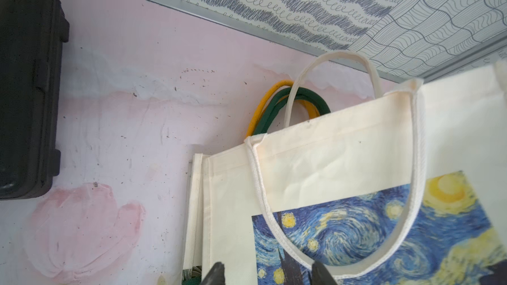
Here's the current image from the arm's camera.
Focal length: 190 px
Prompt: Which side of the canvas bag at 342,156 do I nudge, right or left, so it ends up closer to the middle of the image?
(A) right
(B) left
Response: A

Prompt: In an unaltered print of this photo, which half, right or left, should you tell a friend to check for the part of the canvas bag at 342,156?
(A) right
(B) left
Response: A

Prompt: If this image is rotated 90 degrees counterclockwise, would the green strap at 306,94 end up below or above the gripper?
(A) below
(B) above
Response: B

Prompt: If the cream bag at 431,250 must end up exactly halfway across the photo, which way does it travel, right or left?
(A) right
(B) left
Response: B

